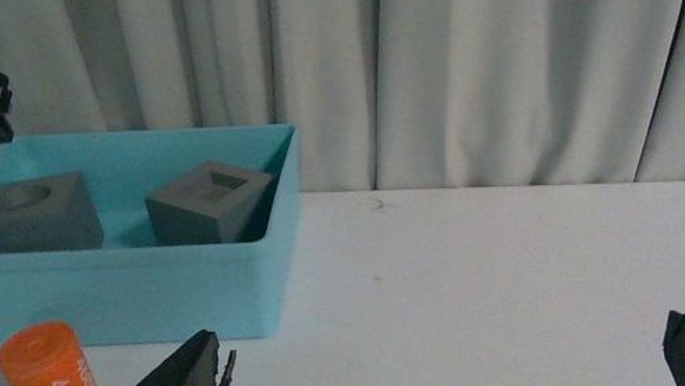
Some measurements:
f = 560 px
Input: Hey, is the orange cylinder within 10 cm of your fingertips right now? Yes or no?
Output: No.
